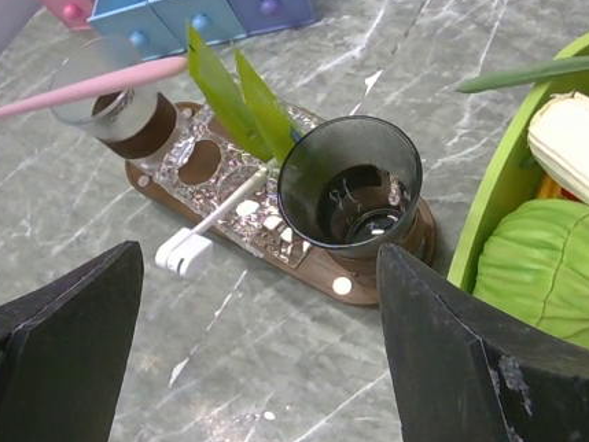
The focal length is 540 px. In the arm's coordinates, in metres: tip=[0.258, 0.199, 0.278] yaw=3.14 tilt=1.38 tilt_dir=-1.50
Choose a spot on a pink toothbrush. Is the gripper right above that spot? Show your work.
Pink toothbrush: pixel (143, 74)
Where the gripper would land: (416, 389)
Error right in the image ≈ -0.114 m
Error up in the image ≈ 0.162 m
Image right, in the arm's axes = (cos(yaw), sin(yaw)) = (cos(3.14), sin(3.14)) = (-1.000, 0.002)
Image up, in the arm's axes = (-sin(yaw), cos(yaw)) = (-0.002, -1.000)
Move = error right × image right + error up × image up = -0.114 × (-1.000, 0.002) + 0.162 × (-0.002, -1.000) = (0.114, -0.162) m
Target = tip + move = (0.258, 0.199) + (0.114, -0.162) = (0.372, 0.037) m
Distance to move = √(0.114² + (-0.162)²) = 0.198 m
Lined up (within 0.02 m)? 0.198 ≥ 0.02, so no
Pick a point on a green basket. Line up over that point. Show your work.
Green basket: pixel (508, 184)
Where the gripper would land: (416, 389)
Error right in the image ≈ 0.081 m
Error up in the image ≈ 0.110 m
Image right, in the arm's axes = (cos(yaw), sin(yaw)) = (cos(3.14), sin(3.14)) = (-1.000, 0.002)
Image up, in the arm's axes = (-sin(yaw), cos(yaw)) = (-0.002, -1.000)
Move = error right × image right + error up × image up = 0.081 × (-1.000, 0.002) + 0.110 × (-0.002, -1.000) = (-0.081, -0.110) m
Target = tip + move = (0.258, 0.199) + (-0.081, -0.110) = (0.177, 0.089) m
Distance to move = √((-0.081)² + (-0.110)²) = 0.137 m
Already lined up (within 0.02 m)? 0.137 ≥ 0.02, so no
